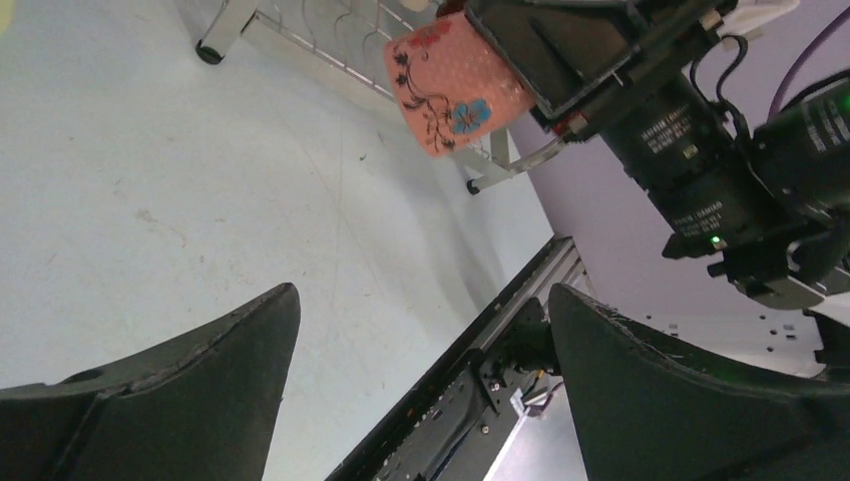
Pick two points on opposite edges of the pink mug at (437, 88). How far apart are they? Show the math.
Real size ≈ 6.3 cm
Edges: (399, 107), (499, 58)
Size in the image = √((499 − 399)² + (107 − 58)²) = 111 px
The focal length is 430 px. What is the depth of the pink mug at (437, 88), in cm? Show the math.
Distance from the camera = focal length × real size / size in the image = 430 × 6.3 / 111 = 24.4 cm
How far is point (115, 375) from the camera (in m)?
0.075
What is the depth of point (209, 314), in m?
0.344
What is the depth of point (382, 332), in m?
0.465
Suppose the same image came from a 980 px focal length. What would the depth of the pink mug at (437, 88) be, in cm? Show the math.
Distance from the camera = focal length × real size / size in the image = 980 × 6.3 / 111 = 55.6 cm
